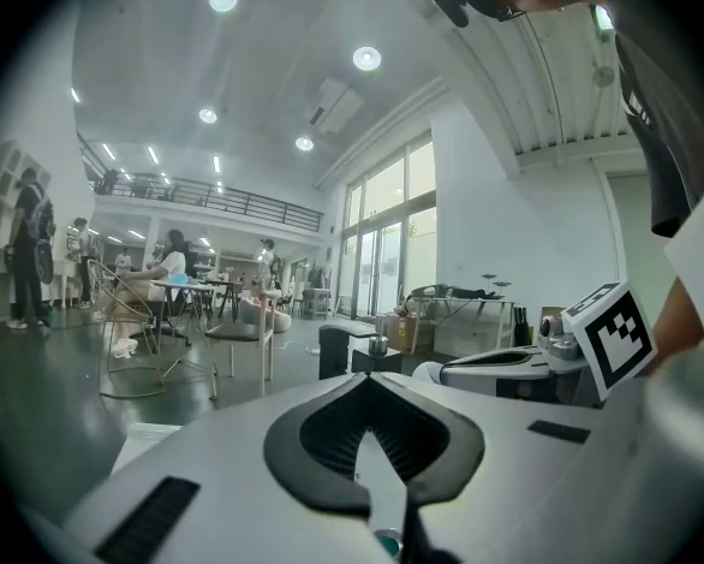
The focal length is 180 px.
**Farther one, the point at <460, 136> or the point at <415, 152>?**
the point at <415, 152>

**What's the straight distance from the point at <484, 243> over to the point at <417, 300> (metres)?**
about 1.18 metres

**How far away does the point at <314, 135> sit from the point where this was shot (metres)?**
about 4.30 metres

